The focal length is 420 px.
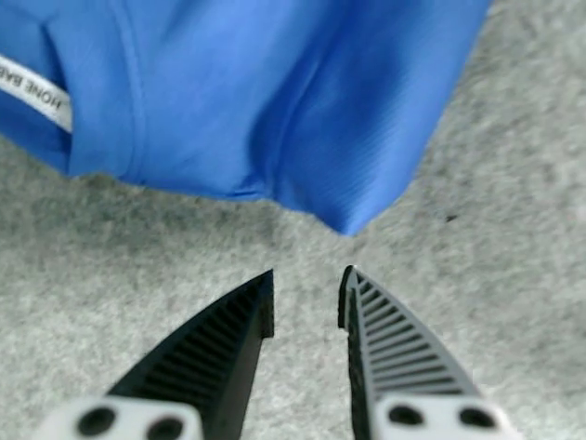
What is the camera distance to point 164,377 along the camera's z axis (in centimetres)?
8.5

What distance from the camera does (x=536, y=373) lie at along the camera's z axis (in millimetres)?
166

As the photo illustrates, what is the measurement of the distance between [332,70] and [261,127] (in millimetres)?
27

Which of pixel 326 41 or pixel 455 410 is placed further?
pixel 326 41

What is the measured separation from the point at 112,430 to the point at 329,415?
4.81 inches

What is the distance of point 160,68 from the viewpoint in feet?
0.401

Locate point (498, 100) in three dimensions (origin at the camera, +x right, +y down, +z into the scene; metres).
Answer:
(0.066, -0.038, 0.137)

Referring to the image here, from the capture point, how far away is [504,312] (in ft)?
0.520

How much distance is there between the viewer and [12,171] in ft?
0.474

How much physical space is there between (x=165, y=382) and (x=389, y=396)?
4.3 cm

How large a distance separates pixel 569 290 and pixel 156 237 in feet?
0.501

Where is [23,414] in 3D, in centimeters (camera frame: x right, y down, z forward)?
(-11.0, 8.0, 17.2)

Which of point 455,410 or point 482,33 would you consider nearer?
point 455,410

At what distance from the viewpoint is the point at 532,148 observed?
0.142 meters

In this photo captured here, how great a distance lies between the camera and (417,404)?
0.075 metres

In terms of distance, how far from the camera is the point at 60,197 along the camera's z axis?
0.146m
